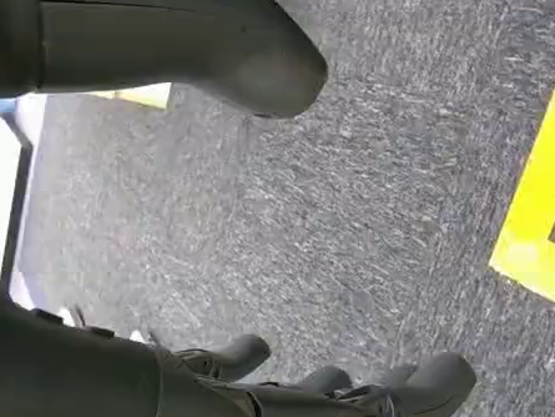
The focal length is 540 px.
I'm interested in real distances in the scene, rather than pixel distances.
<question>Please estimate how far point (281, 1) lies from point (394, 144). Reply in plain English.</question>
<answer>Just about 0.420 m.</answer>
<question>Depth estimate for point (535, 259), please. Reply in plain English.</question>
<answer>0.594 m or so.</answer>
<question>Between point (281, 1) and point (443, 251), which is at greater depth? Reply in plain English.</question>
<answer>That would be point (281, 1).</answer>
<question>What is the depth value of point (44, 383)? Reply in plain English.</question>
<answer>Roughly 0.208 m.</answer>
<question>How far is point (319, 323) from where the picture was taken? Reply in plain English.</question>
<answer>The camera is 0.878 m from point (319, 323).</answer>
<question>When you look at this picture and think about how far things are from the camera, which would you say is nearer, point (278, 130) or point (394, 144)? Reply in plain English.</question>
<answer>Looks like point (394, 144).</answer>
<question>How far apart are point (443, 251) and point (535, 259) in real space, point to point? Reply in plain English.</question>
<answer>Approximately 0.129 m.</answer>
